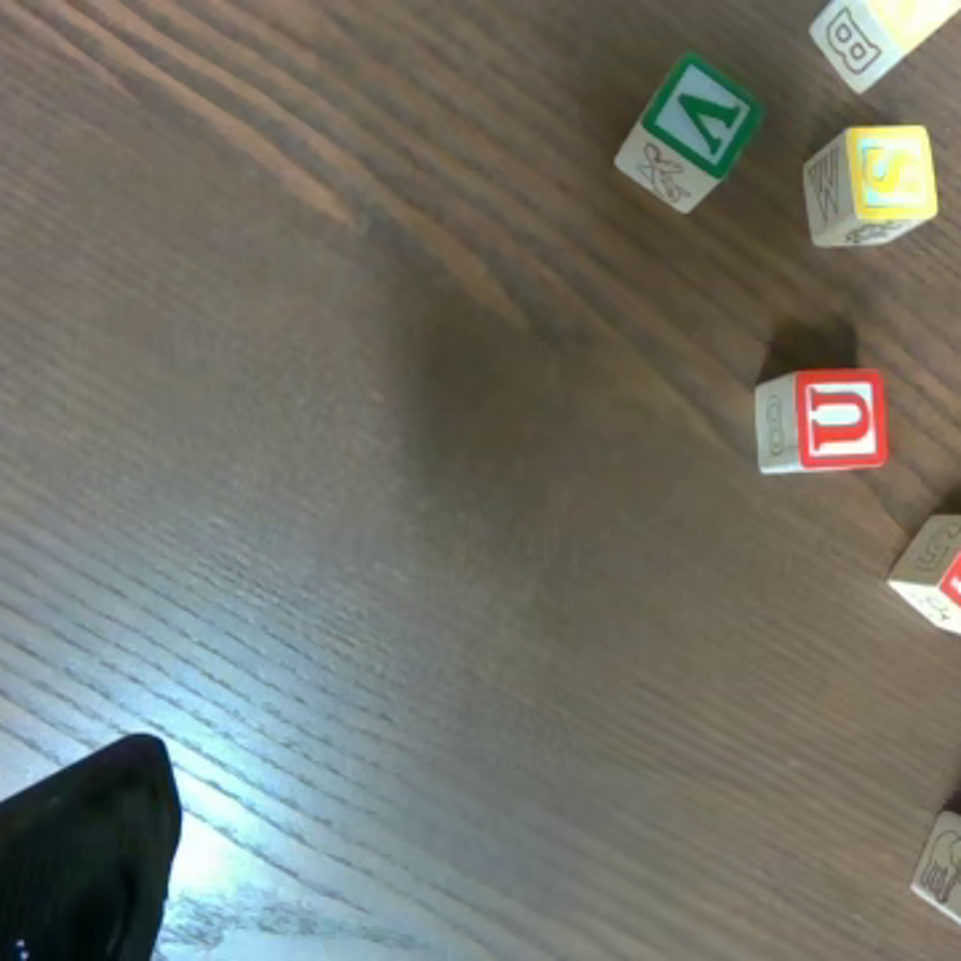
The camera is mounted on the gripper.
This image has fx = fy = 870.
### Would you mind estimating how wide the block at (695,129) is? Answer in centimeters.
~3.1cm

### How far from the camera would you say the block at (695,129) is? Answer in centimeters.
~26.2cm

